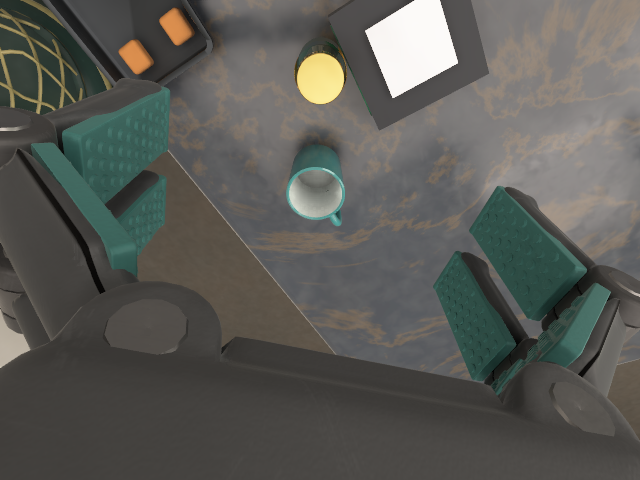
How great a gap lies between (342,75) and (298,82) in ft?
0.154

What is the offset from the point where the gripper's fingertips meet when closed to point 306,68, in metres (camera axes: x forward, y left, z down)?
(0.233, 0.016, -0.165)

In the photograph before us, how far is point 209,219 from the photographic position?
1.665 metres

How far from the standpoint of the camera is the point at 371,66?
40.5cm

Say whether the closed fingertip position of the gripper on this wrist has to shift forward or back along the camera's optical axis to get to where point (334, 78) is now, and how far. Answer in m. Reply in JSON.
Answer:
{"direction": "forward", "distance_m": 0.239}

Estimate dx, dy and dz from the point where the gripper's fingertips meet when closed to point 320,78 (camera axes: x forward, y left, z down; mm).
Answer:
(239, 1, -157)

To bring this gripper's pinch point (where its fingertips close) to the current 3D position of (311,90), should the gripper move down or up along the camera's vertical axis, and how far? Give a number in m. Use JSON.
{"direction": "up", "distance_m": 0.147}

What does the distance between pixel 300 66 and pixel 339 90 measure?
0.047 metres

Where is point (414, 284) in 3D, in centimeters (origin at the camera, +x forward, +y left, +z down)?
(69.1, -18.8, 8.8)

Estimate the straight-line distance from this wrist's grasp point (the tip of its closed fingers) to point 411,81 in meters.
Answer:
0.347

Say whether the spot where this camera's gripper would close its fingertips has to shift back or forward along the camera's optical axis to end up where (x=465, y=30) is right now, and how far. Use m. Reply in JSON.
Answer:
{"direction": "forward", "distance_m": 0.256}

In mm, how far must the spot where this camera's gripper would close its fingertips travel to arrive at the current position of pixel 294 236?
502

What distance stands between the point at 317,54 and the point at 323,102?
0.047 meters

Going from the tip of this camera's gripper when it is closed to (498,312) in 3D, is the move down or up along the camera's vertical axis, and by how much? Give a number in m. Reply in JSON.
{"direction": "down", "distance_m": 0.037}

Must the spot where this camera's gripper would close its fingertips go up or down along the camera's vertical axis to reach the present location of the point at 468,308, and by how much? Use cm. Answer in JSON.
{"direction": "down", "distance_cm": 3.8}

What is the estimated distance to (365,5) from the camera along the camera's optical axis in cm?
37.2

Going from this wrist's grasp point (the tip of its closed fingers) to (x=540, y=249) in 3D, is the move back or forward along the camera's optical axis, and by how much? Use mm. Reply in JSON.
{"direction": "back", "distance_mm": 31}

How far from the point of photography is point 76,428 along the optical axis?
2.7 cm

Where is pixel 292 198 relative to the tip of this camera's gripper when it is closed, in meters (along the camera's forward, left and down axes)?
(0.364, 0.041, -0.045)

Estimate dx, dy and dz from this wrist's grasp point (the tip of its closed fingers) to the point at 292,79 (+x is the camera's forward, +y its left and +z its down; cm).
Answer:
(35.0, 3.9, -20.8)
